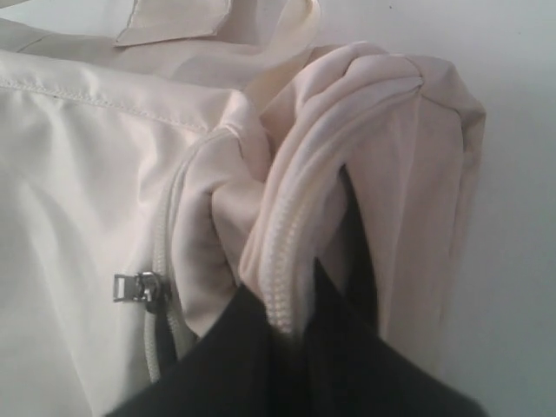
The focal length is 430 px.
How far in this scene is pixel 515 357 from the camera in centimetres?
24.1

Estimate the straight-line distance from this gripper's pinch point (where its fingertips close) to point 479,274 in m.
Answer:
0.17

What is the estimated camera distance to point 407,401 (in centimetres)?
6.1

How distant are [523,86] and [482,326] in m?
0.15

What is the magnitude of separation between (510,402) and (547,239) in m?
0.09

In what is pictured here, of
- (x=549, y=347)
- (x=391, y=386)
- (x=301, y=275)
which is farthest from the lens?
(x=549, y=347)

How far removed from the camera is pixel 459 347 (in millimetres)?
244

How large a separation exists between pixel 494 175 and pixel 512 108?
1.99 inches

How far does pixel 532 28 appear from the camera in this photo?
280mm

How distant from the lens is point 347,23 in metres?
0.33

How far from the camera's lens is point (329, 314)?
88 mm

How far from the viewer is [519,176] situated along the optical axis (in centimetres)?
25.6

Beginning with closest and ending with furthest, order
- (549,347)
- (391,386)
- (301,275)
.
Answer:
(391,386), (301,275), (549,347)

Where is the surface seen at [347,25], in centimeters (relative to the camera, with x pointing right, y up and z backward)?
(5.3, 12.4, -32.4)

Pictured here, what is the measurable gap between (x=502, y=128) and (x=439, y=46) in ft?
0.24

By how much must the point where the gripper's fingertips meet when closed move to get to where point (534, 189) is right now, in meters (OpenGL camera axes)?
(0.152, 0.032, -0.134)

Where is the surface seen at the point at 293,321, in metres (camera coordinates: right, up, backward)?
(0.003, -0.027, -0.088)

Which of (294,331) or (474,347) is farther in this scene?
(474,347)

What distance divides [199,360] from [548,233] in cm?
24.5

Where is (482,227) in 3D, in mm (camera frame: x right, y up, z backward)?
(117, -21, -246)

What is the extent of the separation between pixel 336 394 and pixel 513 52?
286 mm

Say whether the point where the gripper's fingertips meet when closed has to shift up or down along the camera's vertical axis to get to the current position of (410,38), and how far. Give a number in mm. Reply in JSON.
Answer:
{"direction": "up", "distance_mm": 139}

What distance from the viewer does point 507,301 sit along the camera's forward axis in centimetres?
23.8

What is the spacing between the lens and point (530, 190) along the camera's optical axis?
10.00 inches

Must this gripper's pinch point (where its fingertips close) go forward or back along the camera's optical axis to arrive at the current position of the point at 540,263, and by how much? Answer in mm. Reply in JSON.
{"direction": "forward", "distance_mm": 124}

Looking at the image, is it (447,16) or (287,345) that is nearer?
(287,345)
